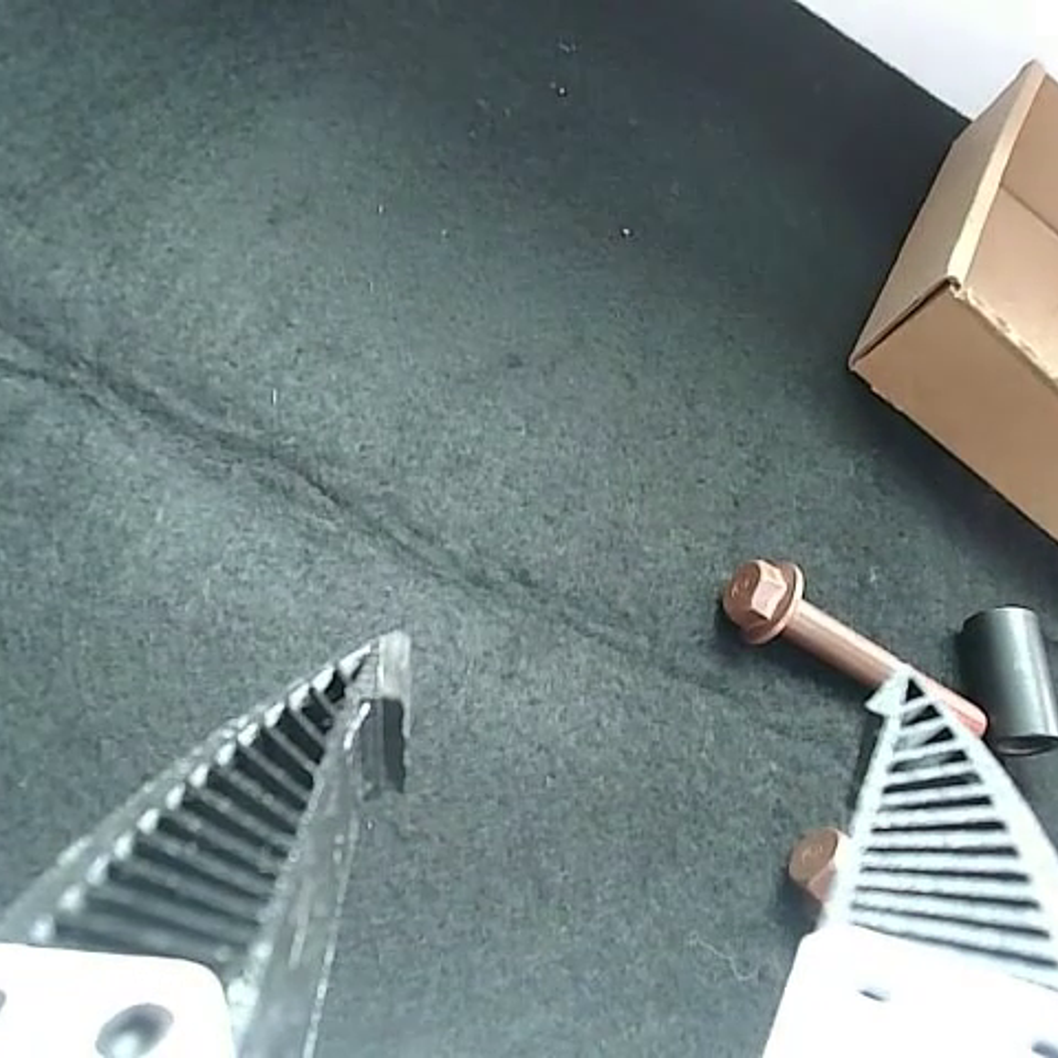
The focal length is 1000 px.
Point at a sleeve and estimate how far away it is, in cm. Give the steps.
Pixel: (1010, 677)
Endpoints: (992, 610), (1021, 754)
Span in pixels = sqrt((1021 - 992)**2 + (754 - 610)**2) = 147 px
Real span ~ 4.3 cm
Distance from the camera = focal length * real span / span in pixels = 1000 * 4.3 / 147 = 29.3 cm
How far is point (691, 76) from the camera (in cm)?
39.1
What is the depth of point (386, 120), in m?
0.315
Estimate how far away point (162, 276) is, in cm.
26.0
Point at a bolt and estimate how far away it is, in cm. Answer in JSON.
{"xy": [834, 644], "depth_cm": 27.5}
